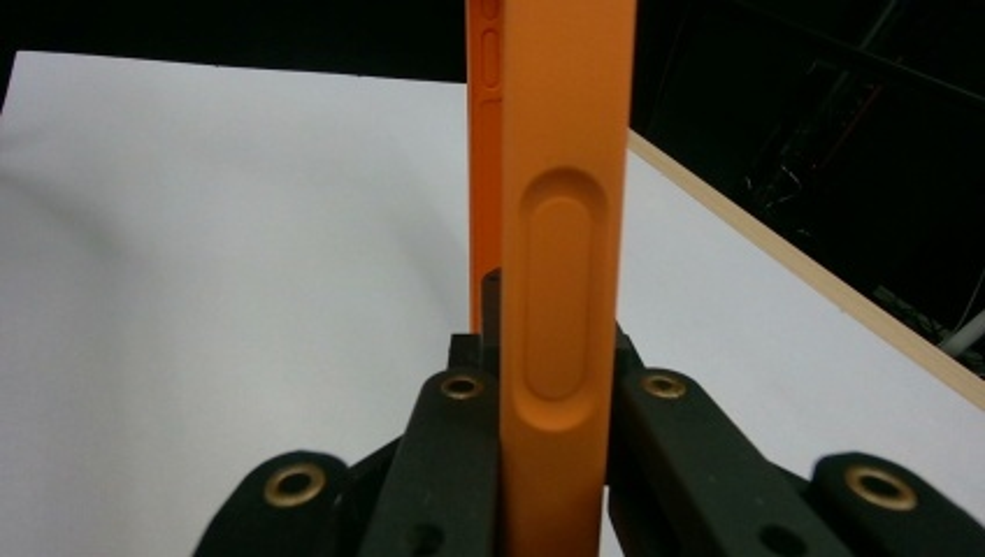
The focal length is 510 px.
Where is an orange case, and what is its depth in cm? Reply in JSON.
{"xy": [565, 35], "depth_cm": 5.0}
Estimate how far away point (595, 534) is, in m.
0.067
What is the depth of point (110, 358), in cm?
20.1
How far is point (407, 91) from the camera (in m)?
0.495
